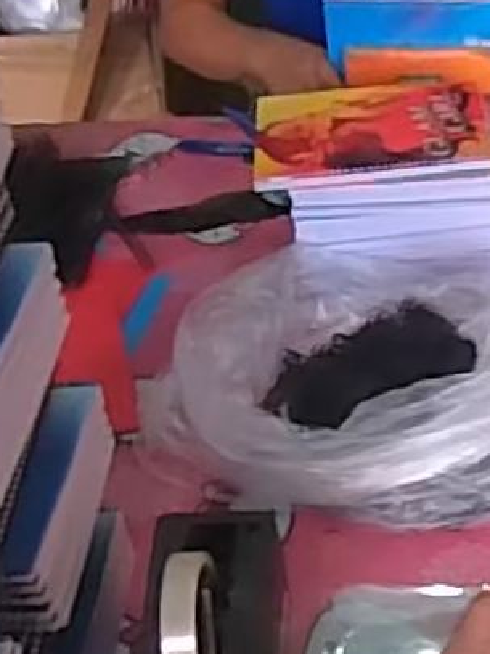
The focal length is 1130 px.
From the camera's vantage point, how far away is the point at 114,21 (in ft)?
8.434

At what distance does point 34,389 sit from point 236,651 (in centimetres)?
20.1

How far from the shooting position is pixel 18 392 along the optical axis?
59.0 cm

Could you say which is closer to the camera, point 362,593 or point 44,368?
point 44,368

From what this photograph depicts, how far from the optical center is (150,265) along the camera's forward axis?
3.735 ft

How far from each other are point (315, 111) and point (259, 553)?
0.468m

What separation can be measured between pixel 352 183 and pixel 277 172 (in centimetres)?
6.5

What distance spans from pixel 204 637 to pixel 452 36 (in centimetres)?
75.4

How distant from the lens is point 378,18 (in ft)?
3.896

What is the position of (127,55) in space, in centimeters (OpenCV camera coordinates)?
(-25.5, -59.8, 261.2)

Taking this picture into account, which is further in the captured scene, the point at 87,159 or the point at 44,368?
the point at 87,159

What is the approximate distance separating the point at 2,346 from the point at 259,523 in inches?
8.52

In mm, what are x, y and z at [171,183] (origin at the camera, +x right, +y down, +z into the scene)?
(-78, -154, 1263)

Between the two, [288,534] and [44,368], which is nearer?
[44,368]

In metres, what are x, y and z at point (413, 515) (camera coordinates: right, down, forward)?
(0.120, 0.134, 0.791)

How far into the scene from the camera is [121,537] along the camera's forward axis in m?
0.786

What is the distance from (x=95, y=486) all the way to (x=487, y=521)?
28.8 centimetres

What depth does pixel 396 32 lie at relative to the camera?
118.6cm

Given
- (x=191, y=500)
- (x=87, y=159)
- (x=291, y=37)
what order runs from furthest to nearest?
(x=291, y=37) > (x=87, y=159) > (x=191, y=500)

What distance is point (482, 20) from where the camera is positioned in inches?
45.69

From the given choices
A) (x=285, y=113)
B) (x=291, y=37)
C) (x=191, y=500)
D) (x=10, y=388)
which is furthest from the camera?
(x=291, y=37)

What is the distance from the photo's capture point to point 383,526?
0.820 metres

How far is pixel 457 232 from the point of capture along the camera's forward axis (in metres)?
0.950
